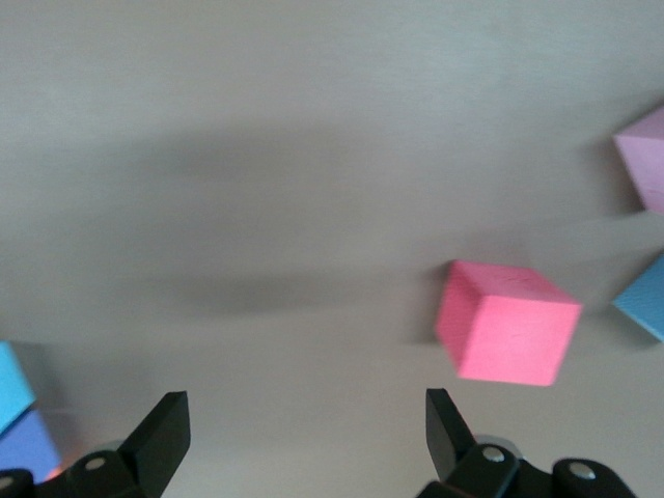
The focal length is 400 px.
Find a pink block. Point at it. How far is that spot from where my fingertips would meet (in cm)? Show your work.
Where the fingertips would meet: at (308, 396), depth ~ 16.4 cm
Pink block: at (505, 324), depth ~ 24.8 cm
Ahead = object depth - fingertip depth = 24.8 - 16.4 = 8.4 cm
Right of the fingertips ~ 11.7 cm
Down from the fingertips ~ -1.4 cm
Total distance = sqrt(ahead**2 + right**2 + down**2) = sqrt(8.4**2 + 11.7**2 + (-1.4)**2) = 14.5 cm
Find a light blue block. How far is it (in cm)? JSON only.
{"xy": [17, 396], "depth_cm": 32.5}
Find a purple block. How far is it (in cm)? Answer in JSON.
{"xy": [26, 445], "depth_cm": 33.2}
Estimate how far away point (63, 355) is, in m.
0.320
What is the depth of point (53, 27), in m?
0.241
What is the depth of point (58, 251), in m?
0.290
